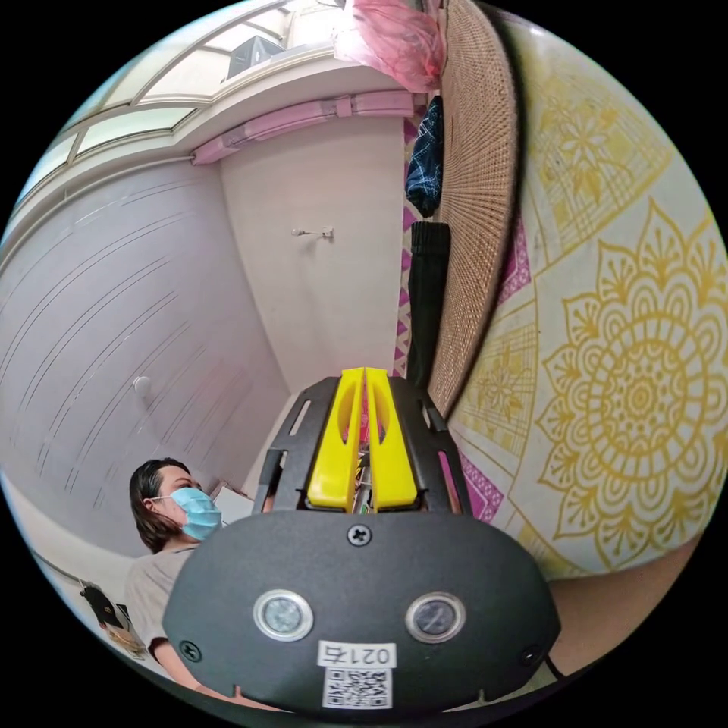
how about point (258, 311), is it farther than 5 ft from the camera yes
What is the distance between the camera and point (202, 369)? 6.4 ft, roughly.
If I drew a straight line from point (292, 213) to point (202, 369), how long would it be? I'd say 6.1 ft.
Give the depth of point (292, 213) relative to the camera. Approximately 5.3 ft.
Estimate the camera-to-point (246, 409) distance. It's about 9.0 ft away.
